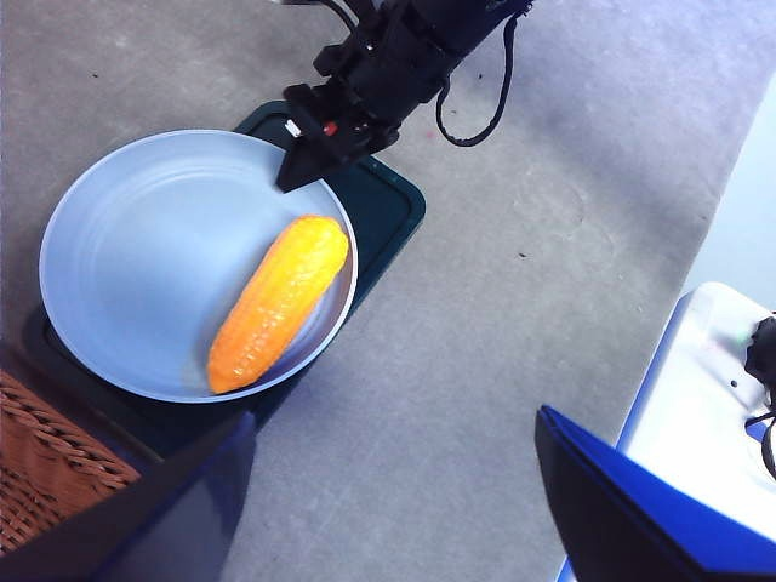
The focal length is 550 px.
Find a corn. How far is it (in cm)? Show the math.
Position in the image: (303, 261)
Edge pixels: (215, 392), (331, 219)
Apparent size = √((331 − 215)² + (392 − 219)²) = 208 px
Actual size ≈ 13.4 cm
Distance = focal length × actual size / apparent size = 550 × 13.4 / 208 = 35.4 cm
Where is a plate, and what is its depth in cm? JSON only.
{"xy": [158, 237], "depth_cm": 39.2}
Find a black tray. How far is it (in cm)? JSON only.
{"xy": [383, 205], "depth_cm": 44.5}
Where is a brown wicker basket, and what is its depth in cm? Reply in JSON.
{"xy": [57, 472], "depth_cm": 29.3}
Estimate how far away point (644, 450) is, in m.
0.40
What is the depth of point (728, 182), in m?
0.53
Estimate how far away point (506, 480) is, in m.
0.38
